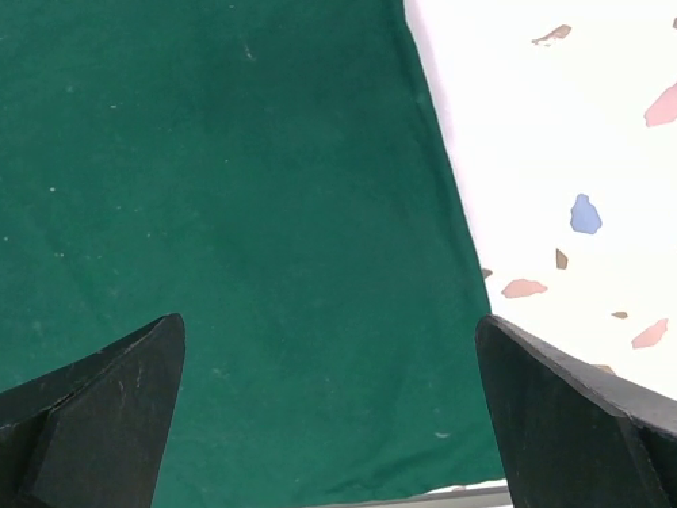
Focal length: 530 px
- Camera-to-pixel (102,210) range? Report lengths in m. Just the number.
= 0.234
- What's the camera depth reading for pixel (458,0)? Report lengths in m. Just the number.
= 0.185
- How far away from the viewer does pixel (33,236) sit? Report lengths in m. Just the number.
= 0.243
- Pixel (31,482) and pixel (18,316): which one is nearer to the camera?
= pixel (31,482)
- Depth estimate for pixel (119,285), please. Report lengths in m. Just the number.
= 0.255
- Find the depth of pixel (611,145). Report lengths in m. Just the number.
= 0.212
